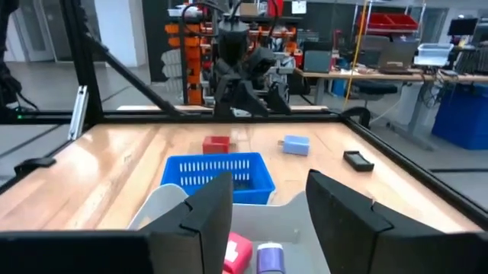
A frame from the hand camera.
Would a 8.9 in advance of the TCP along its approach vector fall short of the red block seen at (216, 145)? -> yes
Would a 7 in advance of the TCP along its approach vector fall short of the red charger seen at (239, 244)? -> no
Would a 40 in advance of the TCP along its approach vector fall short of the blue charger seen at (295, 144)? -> no
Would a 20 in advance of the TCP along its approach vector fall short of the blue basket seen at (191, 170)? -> no
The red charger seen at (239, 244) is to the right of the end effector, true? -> no
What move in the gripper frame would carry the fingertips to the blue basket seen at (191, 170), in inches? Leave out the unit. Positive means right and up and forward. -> [-3.9, -5.3, 10.3]
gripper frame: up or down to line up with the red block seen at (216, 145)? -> down
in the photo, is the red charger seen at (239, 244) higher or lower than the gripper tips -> lower
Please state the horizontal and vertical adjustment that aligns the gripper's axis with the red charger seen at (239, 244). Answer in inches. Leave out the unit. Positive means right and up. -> [-0.7, -5.7]
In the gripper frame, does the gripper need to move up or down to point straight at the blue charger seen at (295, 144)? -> down
